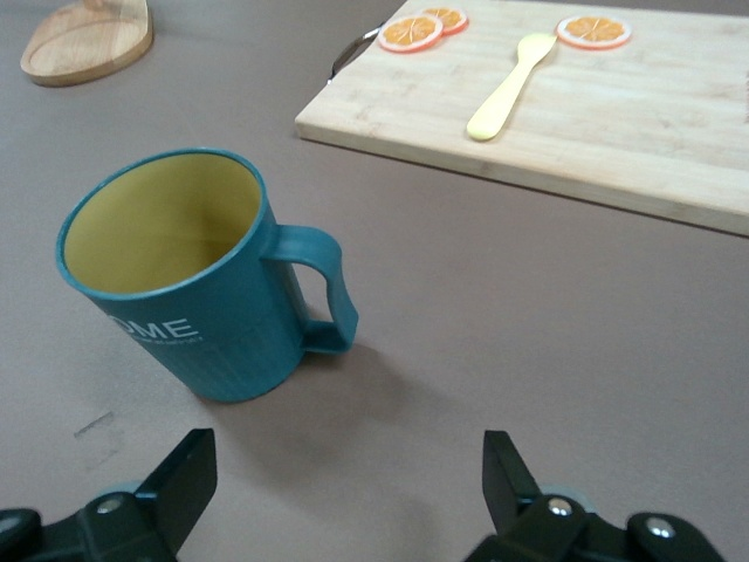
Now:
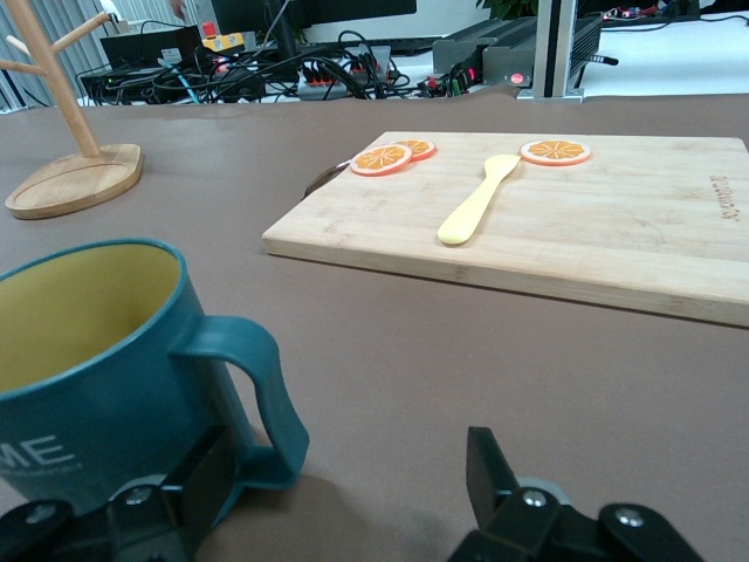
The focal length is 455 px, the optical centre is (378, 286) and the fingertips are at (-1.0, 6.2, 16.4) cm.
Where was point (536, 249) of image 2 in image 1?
[559, 149]
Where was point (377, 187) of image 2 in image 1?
[406, 68]
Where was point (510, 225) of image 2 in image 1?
[538, 120]
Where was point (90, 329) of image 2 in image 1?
[172, 225]
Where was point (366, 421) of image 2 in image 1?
[400, 302]
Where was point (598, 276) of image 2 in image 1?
[613, 181]
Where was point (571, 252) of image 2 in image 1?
[592, 153]
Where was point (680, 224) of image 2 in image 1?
[702, 127]
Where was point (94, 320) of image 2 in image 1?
[175, 217]
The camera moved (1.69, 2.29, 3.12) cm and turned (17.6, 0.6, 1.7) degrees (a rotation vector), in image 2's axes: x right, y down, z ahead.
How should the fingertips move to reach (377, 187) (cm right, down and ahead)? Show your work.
Match in image 1: (406, 68)
Lens distortion: small, but the point shifts too little to triangulate reliably
Estimated depth ≈ 38.6 cm
Right of the camera = (x − centre x) × depth ÷ focal length = (377 − 378) × 38.6 ÷ 455 = -0.1 cm
Down from the camera = (y − centre y) × depth ÷ focal length = (187 − 286) × 38.6 ÷ 455 = -8.4 cm
From the fingertips = (right, down, depth) − fingertips = (-0.1, -8.4, 38.6) − (-1.0, 6.2, 16.4) = (0.9, -14.6, 22.2) cm
Would closing now pinch that exact spot? no
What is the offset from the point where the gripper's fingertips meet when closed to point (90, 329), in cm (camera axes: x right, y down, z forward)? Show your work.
Match in image 1: (172, 225)
Lens distortion: small
With the camera's turn undone = (172, 225) rotated by (-17.6, -0.6, -1.7) degrees = (165, 372)
Disparity in x = 165 − 90 = 75 px
Pixels from centre = 165 − 378 = -213 px
Depth = (focal length × move right − pixels from centre × move ahead) ÷ disparity = (455 × 1.69 − (-213) × 3.12) ÷ 75 = (768.95 − (-664.56)) ÷ 75 = 1433.51 ÷ 75 = 19.1 cm
Right of the camera = (x − centre x) × depth ÷ focal length = (90 − 378) × 19.1 ÷ 455 = -12.1 cm
Down from the camera = (y − centre y) × depth ÷ focal length = (329 − 286) × 19.1 ÷ 455 = 1.8 cm
From the fingertips = (right, down, depth) − fingertips = (-12.1, 1.8, 19.1) − (-1.0, 6.2, 16.4) = (-11.1, -4.4, 2.7) cm
Would closing now pinch that exact spot? no
